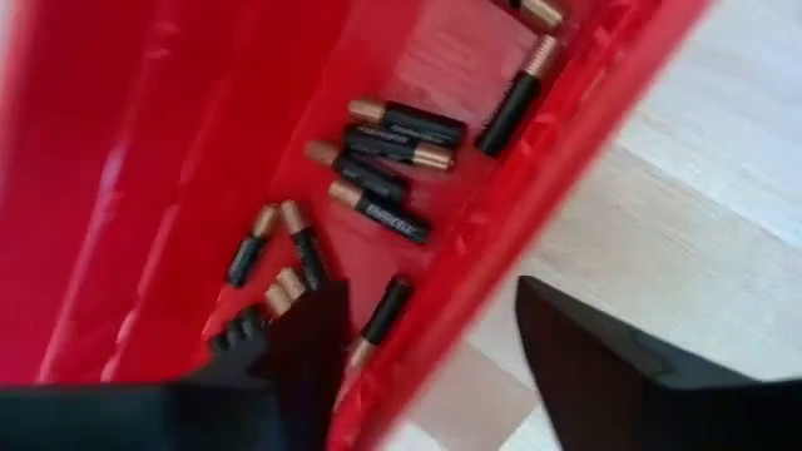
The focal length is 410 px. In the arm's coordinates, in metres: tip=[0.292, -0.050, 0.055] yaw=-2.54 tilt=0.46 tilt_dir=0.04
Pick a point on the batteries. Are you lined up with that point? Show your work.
Batteries: at (390, 149)
Where the gripper would land: (482, 258)
Gap right in the image ≈ -0.034 m
Gap up in the image ≈ 0.041 m
Image right, in the arm's axes = (cos(yaw), sin(yaw)) = (cos(-2.54), sin(-2.54)) = (-0.824, -0.566)
Image up, in the arm's axes = (-sin(yaw), cos(yaw)) = (0.566, -0.824)
Move = gap right · image right + gap up · image up = -0.034 · (-0.824, -0.566) + 0.041 · (0.566, -0.824) = (0.051, -0.015) m
New position = tip + move = (0.292, -0.050) + (0.051, -0.015) = (0.343, -0.065) m
Distance to move = √(0.051² + (-0.015)²) = 0.053 m
Lined up (within 0.02 m)? 0.053 ≥ 0.02, so no
